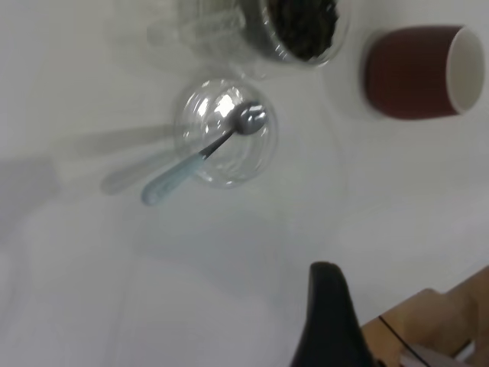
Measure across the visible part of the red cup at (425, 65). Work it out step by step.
Physical size ≈ 8.4 cm
Edges: (425, 27), (425, 118)
Apparent size = 118 - 27 = 91 px
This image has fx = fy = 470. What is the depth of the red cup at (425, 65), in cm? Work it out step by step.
Distance from the camera = focal length × physical size / apparent size = 470 × 8.4 / 91 = 43.4 cm
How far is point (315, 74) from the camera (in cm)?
43.3
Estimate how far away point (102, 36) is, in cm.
30.3
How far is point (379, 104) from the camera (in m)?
0.473
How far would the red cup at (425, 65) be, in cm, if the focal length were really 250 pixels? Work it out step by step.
Distance from the camera = focal length × physical size / apparent size = 250 × 8.4 / 91 = 23.1 cm
